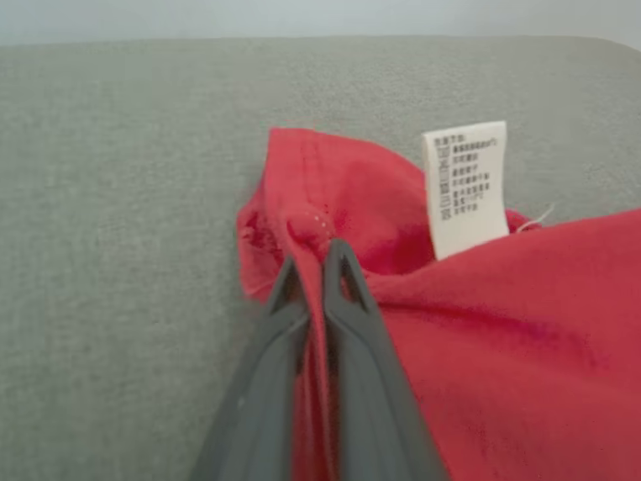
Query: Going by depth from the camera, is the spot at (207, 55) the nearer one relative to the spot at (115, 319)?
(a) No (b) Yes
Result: (a) No
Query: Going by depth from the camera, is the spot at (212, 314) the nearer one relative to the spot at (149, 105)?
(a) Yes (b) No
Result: (a) Yes
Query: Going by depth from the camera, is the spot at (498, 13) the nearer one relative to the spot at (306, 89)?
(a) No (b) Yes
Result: (a) No
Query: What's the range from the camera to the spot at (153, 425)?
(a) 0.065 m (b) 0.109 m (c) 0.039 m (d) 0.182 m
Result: (b) 0.109 m
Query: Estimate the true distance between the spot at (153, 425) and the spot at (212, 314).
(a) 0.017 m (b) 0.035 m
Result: (b) 0.035 m
